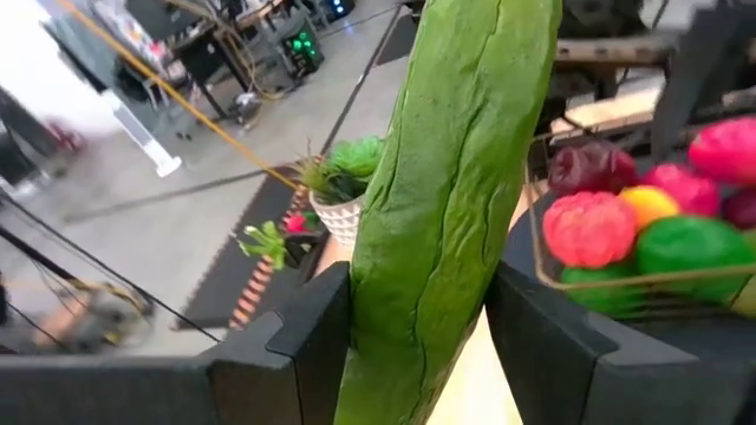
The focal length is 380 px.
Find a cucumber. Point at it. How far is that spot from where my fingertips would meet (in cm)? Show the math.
Where the fingertips would meet: at (416, 283), depth ≈ 11.0 cm
Cucumber: at (444, 188), depth ≈ 8.8 cm
Ahead = object depth - fingertip depth = 8.8 - 11.0 = -2.2 cm
Right of the fingertips ≈ 0.4 cm
Down from the fingertips ≈ -2.5 cm
Straight-line distance = sqrt(ahead^2 + right^2 + down^2) = sqrt((-2.2)^2 + 0.4^2 + (-2.5)^2) = 3.4 cm
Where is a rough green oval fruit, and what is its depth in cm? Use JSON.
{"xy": [686, 242], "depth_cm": 29.6}
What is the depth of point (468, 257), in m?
0.089
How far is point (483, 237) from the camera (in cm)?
8.9
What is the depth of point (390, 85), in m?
3.457
